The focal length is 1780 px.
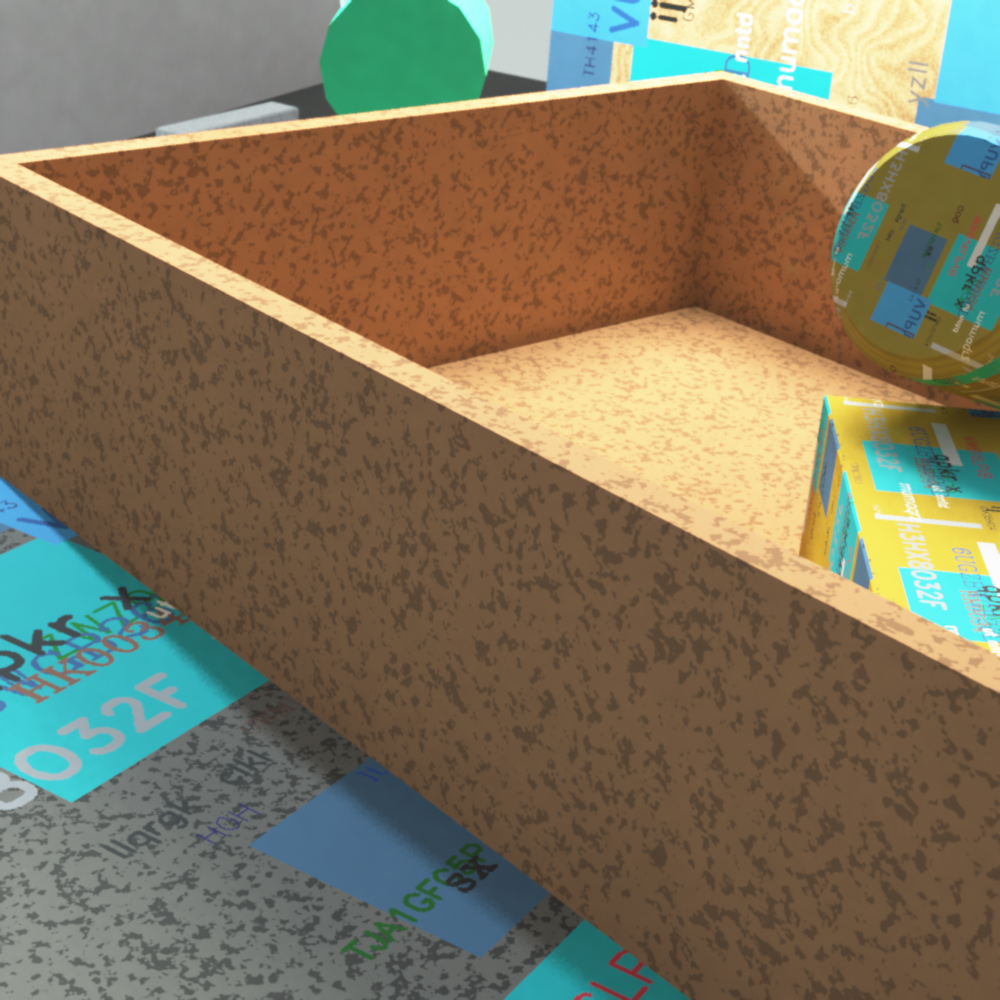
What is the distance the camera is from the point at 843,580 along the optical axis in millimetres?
386

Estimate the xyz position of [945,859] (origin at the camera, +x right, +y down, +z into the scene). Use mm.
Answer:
(92, 74, 367)

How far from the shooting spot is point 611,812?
1.464 feet

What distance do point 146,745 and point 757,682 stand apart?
20.8 cm

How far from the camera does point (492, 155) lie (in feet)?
2.595

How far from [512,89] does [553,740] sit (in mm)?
5491

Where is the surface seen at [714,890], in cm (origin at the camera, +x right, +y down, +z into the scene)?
(5.1, 9.3, 42.3)

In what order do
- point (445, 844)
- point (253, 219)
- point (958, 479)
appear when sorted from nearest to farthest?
point (445, 844) → point (958, 479) → point (253, 219)

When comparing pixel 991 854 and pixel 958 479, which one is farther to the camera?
pixel 958 479

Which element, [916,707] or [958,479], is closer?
[916,707]

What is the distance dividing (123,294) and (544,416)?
0.241 metres

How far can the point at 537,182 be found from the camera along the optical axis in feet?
2.674

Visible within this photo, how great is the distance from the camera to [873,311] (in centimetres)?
57.6

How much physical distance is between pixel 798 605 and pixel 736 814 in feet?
0.193

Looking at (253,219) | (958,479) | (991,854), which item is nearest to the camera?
(991,854)

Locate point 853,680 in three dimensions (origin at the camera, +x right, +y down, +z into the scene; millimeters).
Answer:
(74, 38, 375)

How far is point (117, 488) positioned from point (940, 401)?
0.393 m

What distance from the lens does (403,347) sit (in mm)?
798

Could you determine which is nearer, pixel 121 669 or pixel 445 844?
pixel 445 844

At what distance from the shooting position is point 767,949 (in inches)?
16.30

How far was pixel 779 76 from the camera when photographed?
1.215 meters

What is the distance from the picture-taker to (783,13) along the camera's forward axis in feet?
3.934

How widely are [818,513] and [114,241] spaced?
0.818ft
